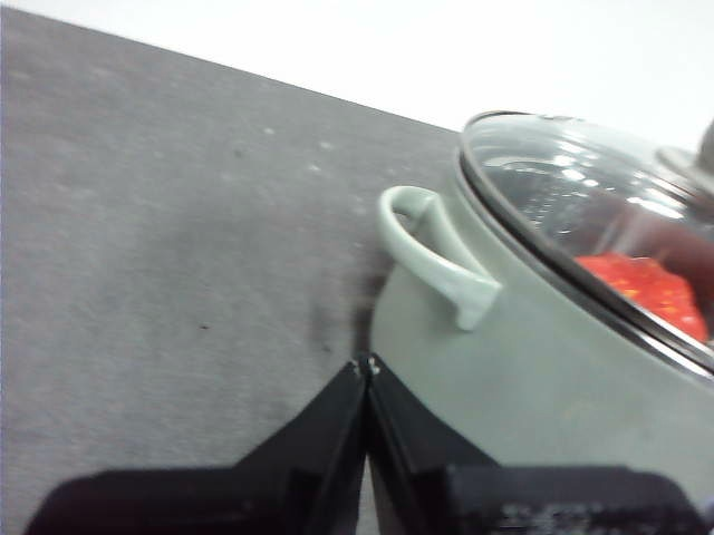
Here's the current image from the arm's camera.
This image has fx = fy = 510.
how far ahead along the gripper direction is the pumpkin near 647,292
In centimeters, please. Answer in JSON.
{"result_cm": 11.1}
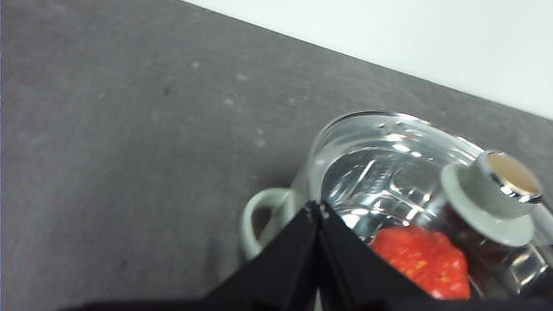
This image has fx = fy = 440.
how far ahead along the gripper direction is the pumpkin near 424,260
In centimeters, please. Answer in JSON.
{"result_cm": 14.4}
